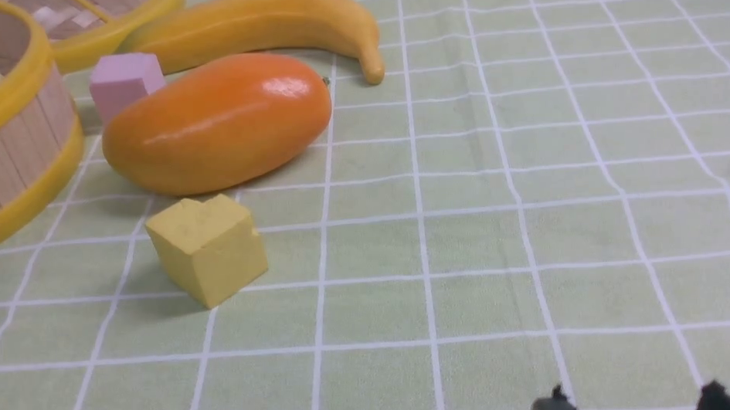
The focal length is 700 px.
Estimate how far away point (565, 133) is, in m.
0.39
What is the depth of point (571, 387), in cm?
27.1
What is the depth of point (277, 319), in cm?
31.2
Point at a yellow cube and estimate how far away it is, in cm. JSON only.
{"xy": [205, 238], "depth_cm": 30.5}
